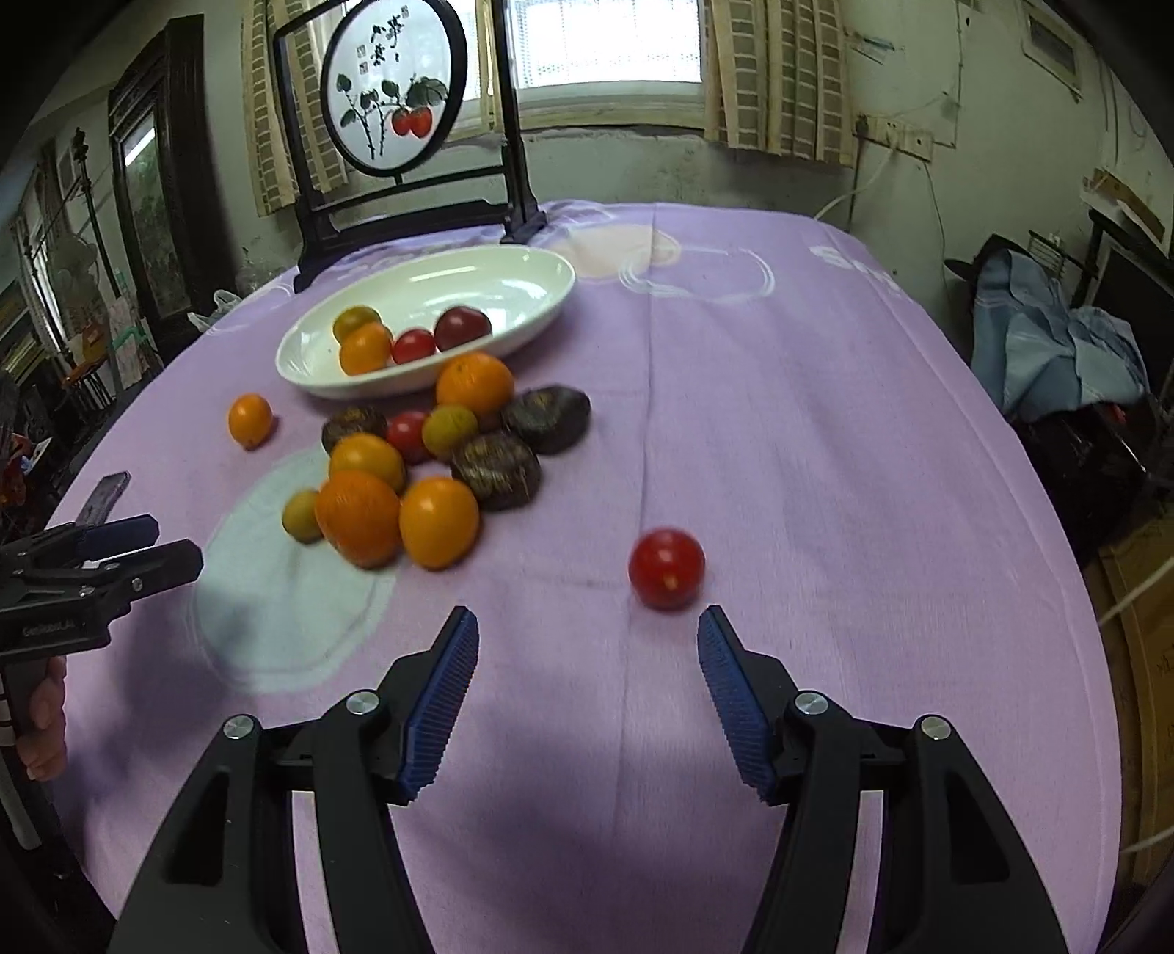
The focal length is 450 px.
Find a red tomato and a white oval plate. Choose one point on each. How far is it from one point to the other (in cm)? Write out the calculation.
Red tomato: at (666, 569), depth ≈ 15.8 cm
White oval plate: at (478, 283), depth ≈ 38.8 cm
Difference across the image ≈ 26.7 cm
Depth difference = 38.8 - 15.8 = 23.0 cm
Straight-line distance = √(difference across the image² + depth difference²) = √(26.7² + 23.0²) = 35.2 cm
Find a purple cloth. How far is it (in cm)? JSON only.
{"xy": [808, 441], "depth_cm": 22.3}
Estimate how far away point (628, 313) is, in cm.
33.5
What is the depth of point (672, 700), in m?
0.145
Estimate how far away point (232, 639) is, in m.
0.164
